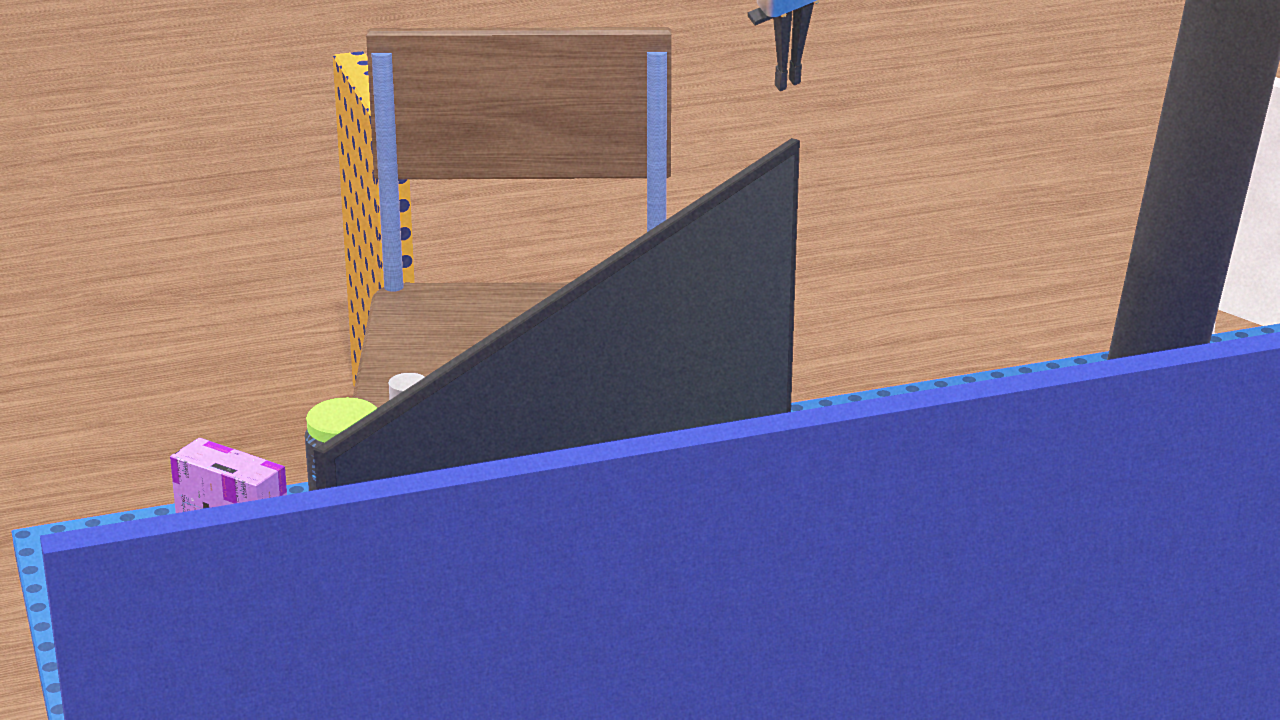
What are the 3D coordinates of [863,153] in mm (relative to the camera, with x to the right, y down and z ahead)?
(471, -435, 5167)

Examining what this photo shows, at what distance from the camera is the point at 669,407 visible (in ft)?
5.97

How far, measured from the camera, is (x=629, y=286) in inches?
67.89

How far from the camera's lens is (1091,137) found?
5.25m

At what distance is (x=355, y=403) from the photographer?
2.29 meters

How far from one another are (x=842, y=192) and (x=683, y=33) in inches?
38.65

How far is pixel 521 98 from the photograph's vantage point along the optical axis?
11.204ft

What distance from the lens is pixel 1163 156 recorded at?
1.72 metres

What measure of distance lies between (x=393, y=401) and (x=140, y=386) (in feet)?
9.26

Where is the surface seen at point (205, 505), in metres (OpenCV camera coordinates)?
(-0.367, 0.123, 2.072)

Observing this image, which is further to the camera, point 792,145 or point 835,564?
point 792,145

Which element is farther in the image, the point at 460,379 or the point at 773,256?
the point at 773,256

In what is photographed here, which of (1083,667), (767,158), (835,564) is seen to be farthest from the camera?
(767,158)

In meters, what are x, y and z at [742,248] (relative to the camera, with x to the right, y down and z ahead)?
(0.078, -0.084, 1.856)

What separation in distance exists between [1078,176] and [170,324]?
1884 mm

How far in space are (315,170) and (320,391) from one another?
0.97 metres

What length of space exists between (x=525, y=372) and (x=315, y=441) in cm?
66.7

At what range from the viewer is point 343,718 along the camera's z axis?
1.48 meters

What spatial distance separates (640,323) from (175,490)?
53.5 centimetres

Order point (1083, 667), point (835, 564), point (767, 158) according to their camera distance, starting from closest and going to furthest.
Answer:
point (835, 564) < point (1083, 667) < point (767, 158)

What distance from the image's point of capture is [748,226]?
1.85 metres

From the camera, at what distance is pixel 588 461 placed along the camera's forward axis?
145.2cm

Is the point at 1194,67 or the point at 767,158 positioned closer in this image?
the point at 1194,67
